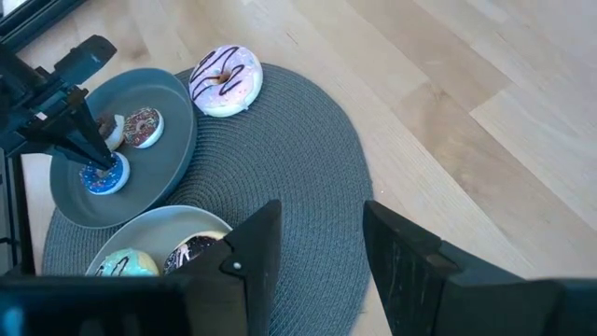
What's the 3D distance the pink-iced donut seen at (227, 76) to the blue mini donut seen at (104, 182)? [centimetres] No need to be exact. about 18 centimetres
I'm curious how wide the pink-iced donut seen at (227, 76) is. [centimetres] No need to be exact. about 8 centimetres
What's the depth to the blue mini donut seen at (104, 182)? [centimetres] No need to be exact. about 33 centimetres
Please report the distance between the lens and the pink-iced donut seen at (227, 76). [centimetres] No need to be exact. about 32 centimetres
